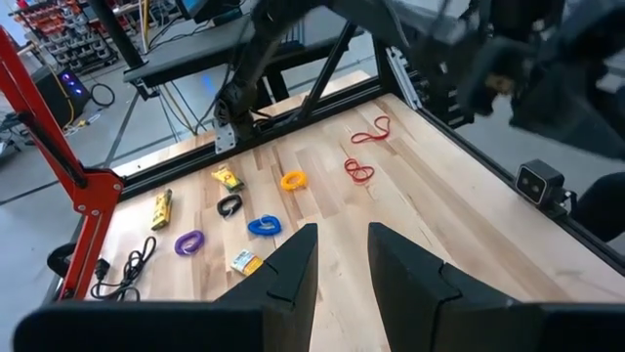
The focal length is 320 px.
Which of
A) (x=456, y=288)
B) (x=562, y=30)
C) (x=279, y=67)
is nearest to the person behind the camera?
(x=456, y=288)

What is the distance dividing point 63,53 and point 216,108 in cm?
614.4

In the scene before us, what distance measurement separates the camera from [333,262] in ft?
1.504

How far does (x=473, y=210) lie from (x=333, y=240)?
210mm

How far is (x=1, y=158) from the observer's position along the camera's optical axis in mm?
3735

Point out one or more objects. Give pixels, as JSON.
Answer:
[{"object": "orange ring", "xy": [293, 182]}]

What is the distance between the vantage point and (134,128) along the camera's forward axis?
3511 mm

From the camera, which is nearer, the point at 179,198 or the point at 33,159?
the point at 179,198

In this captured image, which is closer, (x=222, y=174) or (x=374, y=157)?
(x=374, y=157)

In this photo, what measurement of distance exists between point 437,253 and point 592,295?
0.161 metres

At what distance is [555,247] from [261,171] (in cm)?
51.3

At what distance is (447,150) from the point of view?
1.864 ft

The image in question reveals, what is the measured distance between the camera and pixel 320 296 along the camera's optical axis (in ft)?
1.393

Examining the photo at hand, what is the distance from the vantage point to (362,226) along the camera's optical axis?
19.43 inches

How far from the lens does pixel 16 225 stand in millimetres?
2665

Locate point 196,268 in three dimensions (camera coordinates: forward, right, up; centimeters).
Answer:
(52.3, -19.7, -14.8)

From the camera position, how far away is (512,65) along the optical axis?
256mm

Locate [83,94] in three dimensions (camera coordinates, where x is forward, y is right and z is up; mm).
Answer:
(4383, -3245, 1184)
